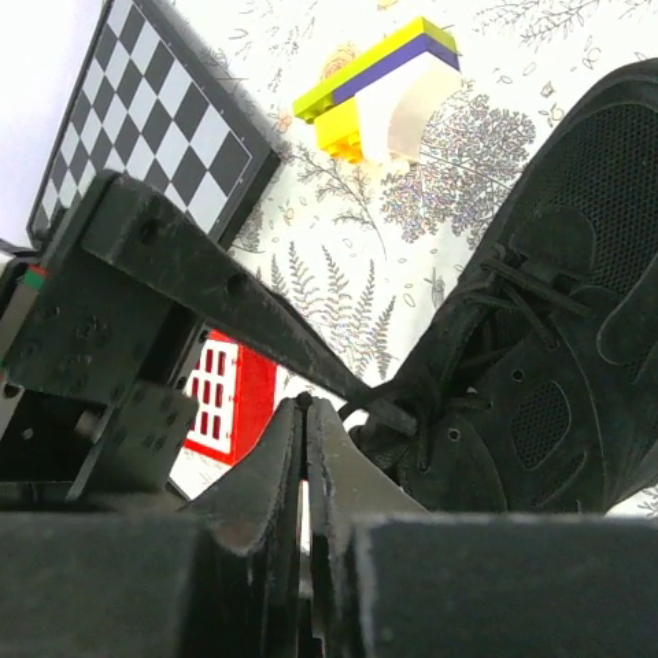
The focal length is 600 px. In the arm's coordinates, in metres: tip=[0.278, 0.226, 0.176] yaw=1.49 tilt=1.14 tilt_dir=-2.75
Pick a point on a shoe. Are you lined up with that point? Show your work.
Shoe: pixel (592, 348)
Going straight down, the gripper lands at: (470, 398)
Gap right in the picture: about 0.034 m
Gap up in the picture: about 0.017 m
Picture right, in the arm's axes = (cos(yaw), sin(yaw)) = (cos(1.49), sin(1.49)) = (0.081, 0.997)
Picture up, in the arm's axes = (-sin(yaw), cos(yaw)) = (-0.997, 0.081)
Move = gap right * picture right + gap up * picture up = 0.034 * (0.081, 0.997) + 0.017 * (-0.997, 0.081) = (-0.014, 0.035) m
Goal = tip + move = (0.278, 0.226) + (-0.014, 0.035) = (0.264, 0.261) m
Distance to move = sqrt((-0.014)^2 + 0.035^2) = 0.038 m
Lined up (within 0.02 m)? 0.038 >= 0.02, so no
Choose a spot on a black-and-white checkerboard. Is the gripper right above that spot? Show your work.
Black-and-white checkerboard: pixel (156, 124)
Going straight down, the gripper lands at: (470, 398)
Gap right in the picture: about -0.323 m
Gap up in the picture: about 0.220 m
Picture right, in the arm's axes = (cos(yaw), sin(yaw)) = (cos(1.49), sin(1.49)) = (0.081, 0.997)
Picture up, in the arm's axes = (-sin(yaw), cos(yaw)) = (-0.997, 0.081)
Move = gap right * picture right + gap up * picture up = -0.323 * (0.081, 0.997) + 0.220 * (-0.997, 0.081) = (-0.246, -0.304) m
Goal = tip + move = (0.278, 0.226) + (-0.246, -0.304) = (0.032, -0.078) m
Distance to move = sqrt((-0.246)^2 + (-0.304)^2) = 0.391 m
Lined up (within 0.02 m)? 0.391 >= 0.02, so no
